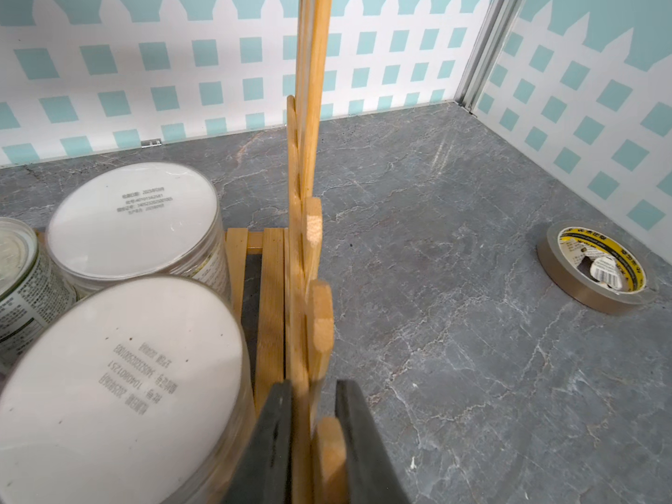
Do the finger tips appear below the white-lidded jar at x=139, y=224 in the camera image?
yes
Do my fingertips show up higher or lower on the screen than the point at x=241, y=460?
higher
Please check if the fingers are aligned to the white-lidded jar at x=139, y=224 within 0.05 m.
no
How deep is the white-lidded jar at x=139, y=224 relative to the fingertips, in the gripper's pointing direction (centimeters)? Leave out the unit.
8.5
